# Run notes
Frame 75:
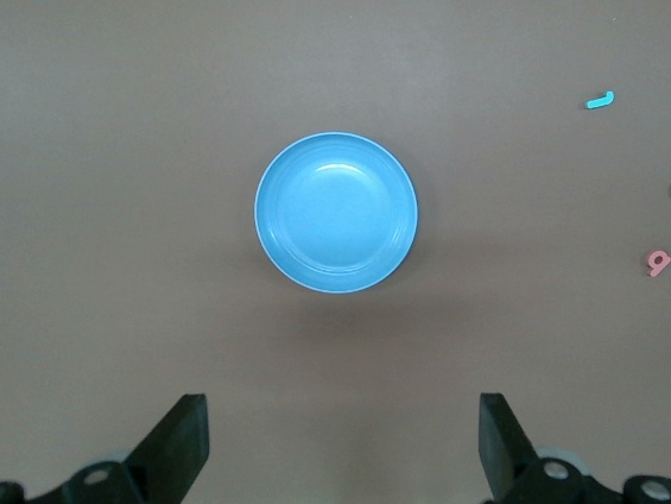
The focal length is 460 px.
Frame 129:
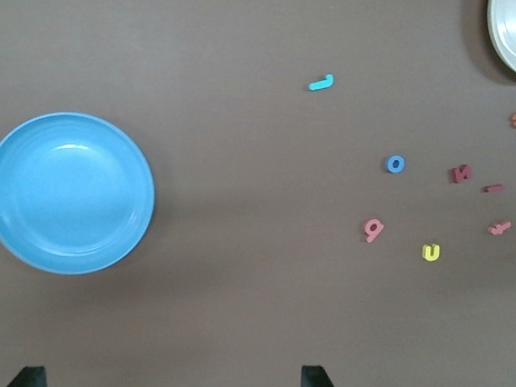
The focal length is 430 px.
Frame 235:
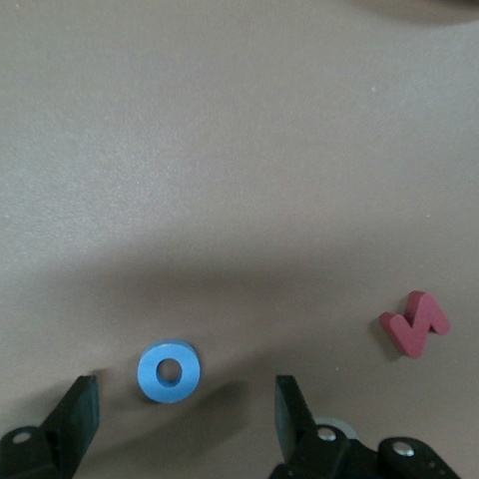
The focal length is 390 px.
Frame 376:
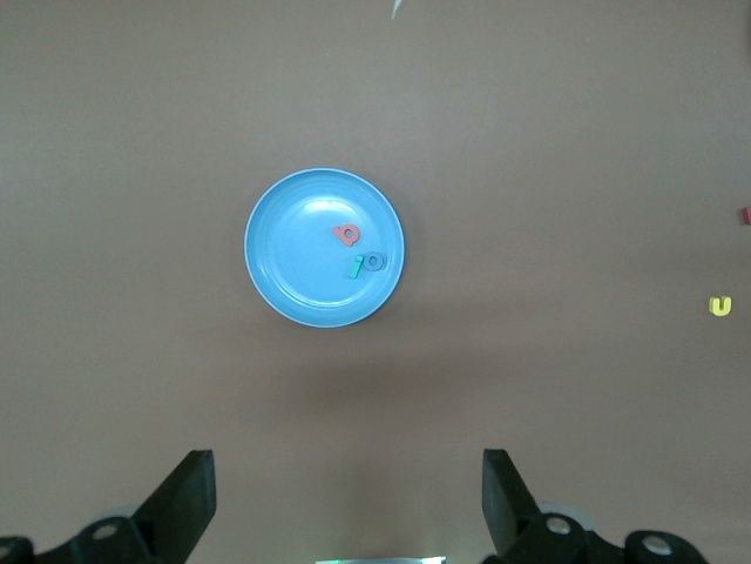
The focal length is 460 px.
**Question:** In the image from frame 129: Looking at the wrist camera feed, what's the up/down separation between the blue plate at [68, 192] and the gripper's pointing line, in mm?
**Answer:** 53 up

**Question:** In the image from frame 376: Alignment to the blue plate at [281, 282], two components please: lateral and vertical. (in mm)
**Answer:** 115 left, then 31 up

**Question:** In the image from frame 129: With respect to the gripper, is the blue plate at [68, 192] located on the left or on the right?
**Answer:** left

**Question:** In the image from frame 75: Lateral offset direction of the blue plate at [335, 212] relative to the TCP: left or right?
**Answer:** left

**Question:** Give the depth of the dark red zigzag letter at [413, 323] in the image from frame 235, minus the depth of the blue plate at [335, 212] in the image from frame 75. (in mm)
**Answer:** -405

